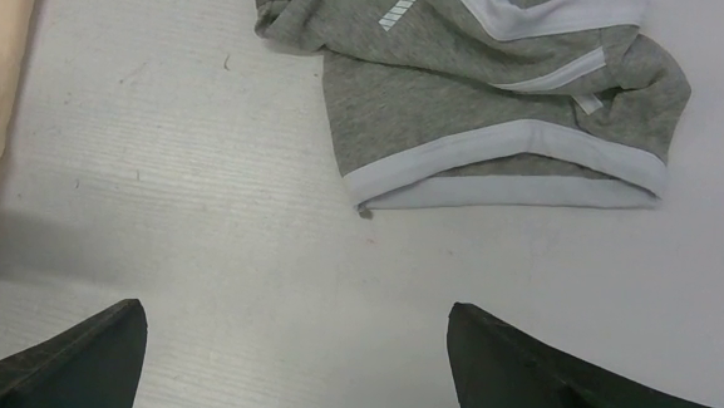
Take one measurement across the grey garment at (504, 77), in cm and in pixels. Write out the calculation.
Actual size ≈ 19.0 cm
Opposite edges: (324, 77), (684, 77)
Apparent size = 684 - 324 = 360 px
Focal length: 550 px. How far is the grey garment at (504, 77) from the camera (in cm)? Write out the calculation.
Distance from the camera = focal length × actual size / apparent size = 550 × 19.0 / 360 = 29.0 cm
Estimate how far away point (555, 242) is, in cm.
31.5
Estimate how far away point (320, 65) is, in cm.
32.6
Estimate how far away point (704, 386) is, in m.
0.308
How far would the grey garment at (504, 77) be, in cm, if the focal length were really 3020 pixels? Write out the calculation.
Distance from the camera = focal length × actual size / apparent size = 3020 × 19.0 / 360 = 159.4 cm
